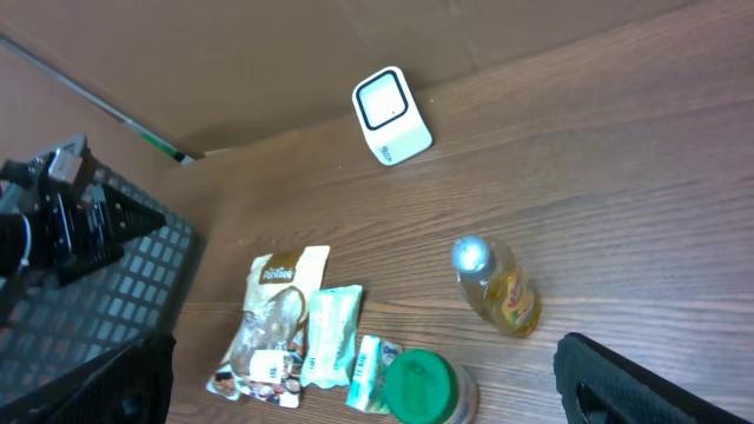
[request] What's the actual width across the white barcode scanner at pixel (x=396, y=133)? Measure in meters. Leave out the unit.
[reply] 0.088
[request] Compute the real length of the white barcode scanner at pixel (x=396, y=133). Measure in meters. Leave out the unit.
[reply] 0.139
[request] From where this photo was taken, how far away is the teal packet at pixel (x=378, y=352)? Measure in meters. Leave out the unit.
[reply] 0.413
